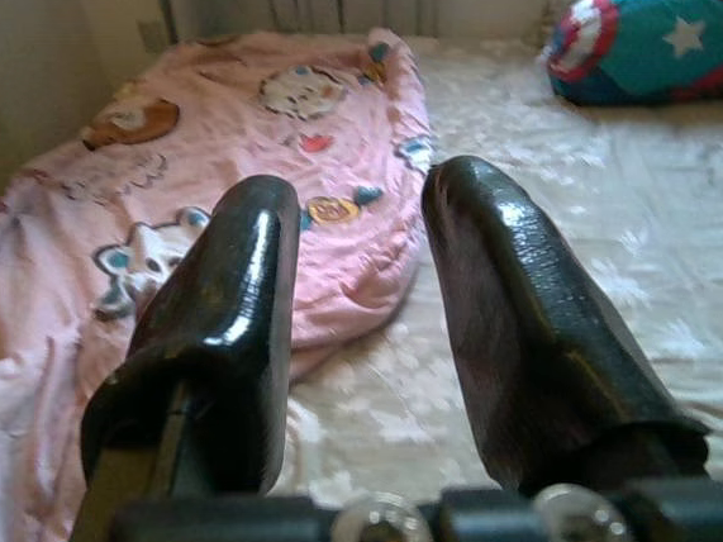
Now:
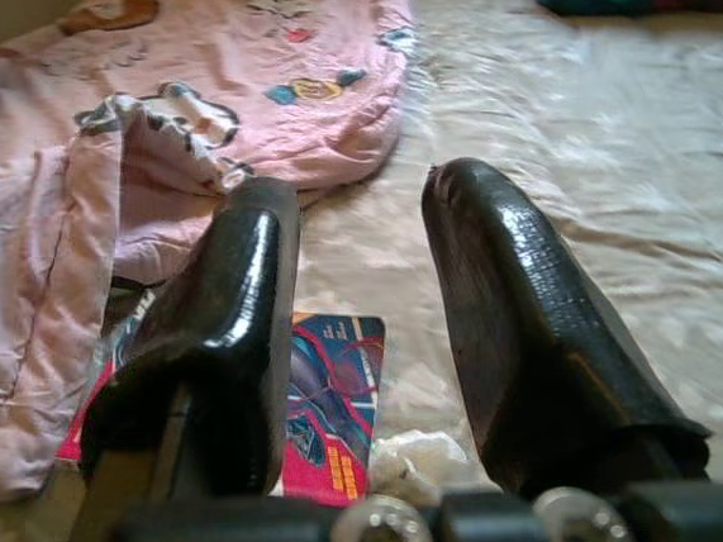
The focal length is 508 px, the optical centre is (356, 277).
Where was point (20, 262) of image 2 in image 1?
[28, 476]
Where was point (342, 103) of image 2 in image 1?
[358, 226]
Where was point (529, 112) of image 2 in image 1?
hidden
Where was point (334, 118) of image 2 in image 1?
[351, 247]
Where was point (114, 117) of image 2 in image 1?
[127, 301]
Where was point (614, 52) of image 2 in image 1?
[636, 151]
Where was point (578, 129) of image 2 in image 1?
[601, 251]
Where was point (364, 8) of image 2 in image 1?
[380, 107]
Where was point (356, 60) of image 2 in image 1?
[373, 173]
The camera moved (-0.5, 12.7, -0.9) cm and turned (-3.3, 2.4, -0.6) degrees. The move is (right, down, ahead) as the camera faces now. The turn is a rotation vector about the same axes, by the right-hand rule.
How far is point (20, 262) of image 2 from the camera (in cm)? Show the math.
Same point in image 1: (28, 476)
Lens distortion: small
Corrected for the turn = (28, 476) rotated by (3.3, -2.4, 0.6) degrees = (2, 444)
Shift in y = 444 - 262 = 182 px
Pixels from centre = 444 - 277 = 167 px
Depth = (focal length * move down - pixels from centre * move ahead) / shift = (508 * 12.7 - 167 * (-0.9)) / 182 = (6451.6 - (-150.3)) / 182 = 6601.9 / 182 = 36.3 cm
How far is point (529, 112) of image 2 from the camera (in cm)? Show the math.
Same point in image 1: hidden, so can't triangulate
Estimated depth: about 69.2 cm
